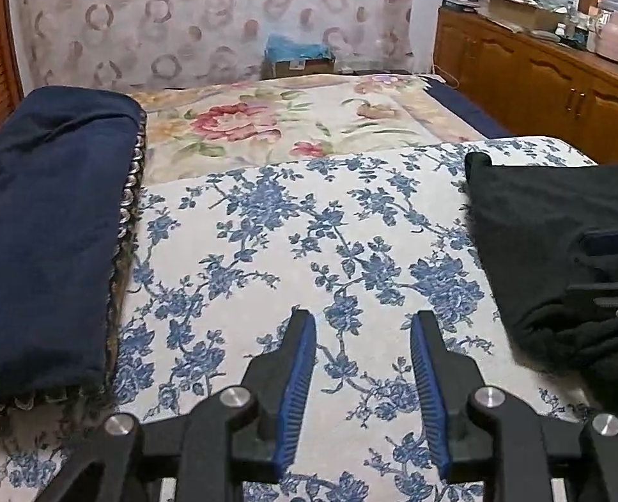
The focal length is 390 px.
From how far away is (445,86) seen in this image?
1416mm

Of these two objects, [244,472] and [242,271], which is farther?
[242,271]

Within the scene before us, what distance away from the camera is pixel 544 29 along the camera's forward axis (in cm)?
136.6

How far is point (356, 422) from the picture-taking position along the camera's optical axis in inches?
7.77

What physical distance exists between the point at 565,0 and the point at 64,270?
88.66 inches

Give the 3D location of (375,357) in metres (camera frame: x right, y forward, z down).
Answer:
(0.039, 0.228, 0.065)

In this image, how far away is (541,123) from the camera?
1.455 m

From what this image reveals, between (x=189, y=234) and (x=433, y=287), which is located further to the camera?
(x=189, y=234)

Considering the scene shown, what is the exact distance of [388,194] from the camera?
0.358 m

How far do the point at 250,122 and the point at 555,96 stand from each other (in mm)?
1259

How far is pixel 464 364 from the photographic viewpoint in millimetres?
88

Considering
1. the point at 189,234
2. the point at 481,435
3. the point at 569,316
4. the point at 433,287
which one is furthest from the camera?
the point at 189,234

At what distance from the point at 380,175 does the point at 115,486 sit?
0.364 meters

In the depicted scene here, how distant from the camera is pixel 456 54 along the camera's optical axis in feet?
6.392

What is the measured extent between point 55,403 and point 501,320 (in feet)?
0.986

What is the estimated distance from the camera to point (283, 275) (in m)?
0.283

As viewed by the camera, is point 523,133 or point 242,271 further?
point 523,133

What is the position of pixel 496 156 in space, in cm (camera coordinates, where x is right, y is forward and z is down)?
(22.1, 41.7, -11.1)

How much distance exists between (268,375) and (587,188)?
42.1 cm

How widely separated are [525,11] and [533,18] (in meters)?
0.062

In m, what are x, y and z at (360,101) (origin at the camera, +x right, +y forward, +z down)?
(0.166, 1.258, -0.508)

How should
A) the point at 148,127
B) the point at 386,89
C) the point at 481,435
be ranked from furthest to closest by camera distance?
the point at 386,89, the point at 148,127, the point at 481,435

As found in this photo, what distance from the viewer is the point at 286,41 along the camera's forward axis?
1.895 m
